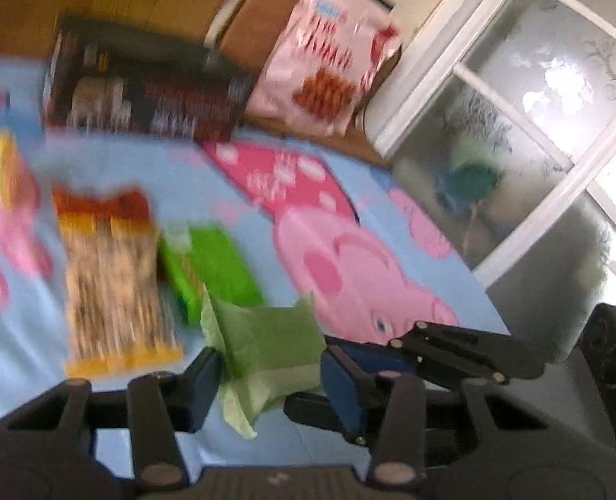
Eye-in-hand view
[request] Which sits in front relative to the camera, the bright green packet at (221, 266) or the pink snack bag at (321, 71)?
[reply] The bright green packet.
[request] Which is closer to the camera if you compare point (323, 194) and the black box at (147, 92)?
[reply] The black box at (147, 92).
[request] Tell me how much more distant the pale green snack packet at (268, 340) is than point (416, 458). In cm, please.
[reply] 8.9 centimeters.
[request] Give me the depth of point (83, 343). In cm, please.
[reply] 16.7 centimeters.
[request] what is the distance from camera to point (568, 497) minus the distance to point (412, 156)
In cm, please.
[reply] -75.5 centimeters.
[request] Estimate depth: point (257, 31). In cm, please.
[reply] 51.9 centimeters.
